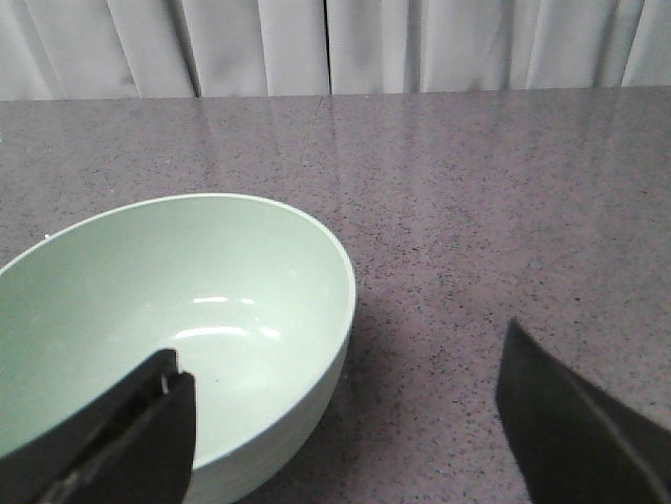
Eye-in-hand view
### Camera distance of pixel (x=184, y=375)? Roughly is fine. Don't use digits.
eleven centimetres

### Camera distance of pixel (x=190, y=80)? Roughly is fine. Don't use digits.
seventy-four centimetres

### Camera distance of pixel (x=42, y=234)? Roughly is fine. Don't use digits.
forty-nine centimetres

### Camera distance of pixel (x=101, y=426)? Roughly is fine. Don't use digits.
eight centimetres

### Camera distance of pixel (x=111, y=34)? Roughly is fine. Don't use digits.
seventy centimetres

